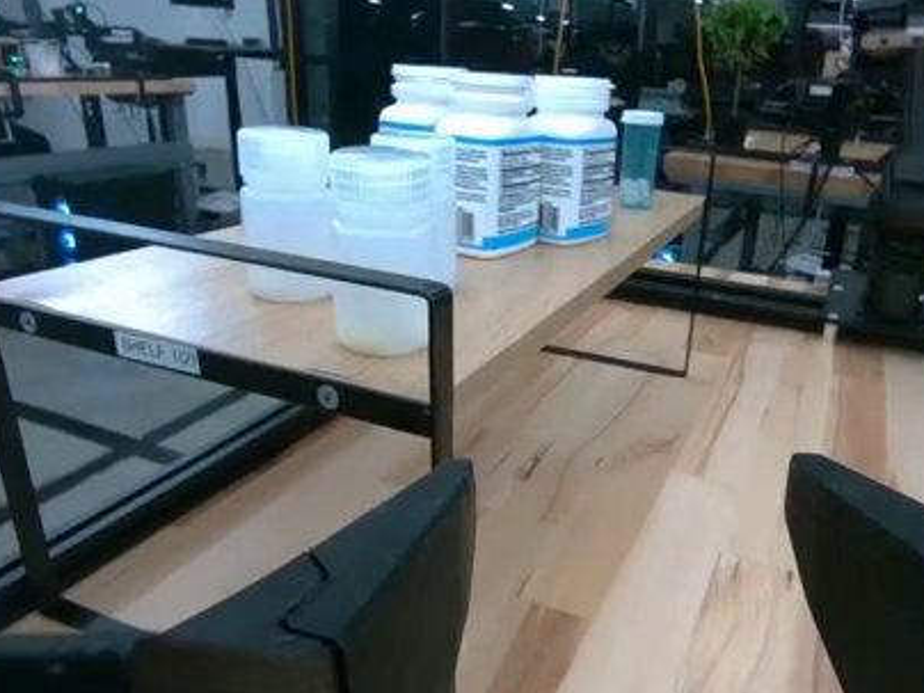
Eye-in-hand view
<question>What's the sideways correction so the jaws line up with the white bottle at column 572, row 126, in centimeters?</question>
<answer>0.6 cm to the left</answer>
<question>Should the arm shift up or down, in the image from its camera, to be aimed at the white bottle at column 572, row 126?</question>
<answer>up</answer>
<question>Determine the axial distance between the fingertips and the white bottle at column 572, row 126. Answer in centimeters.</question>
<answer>29.1 cm</answer>
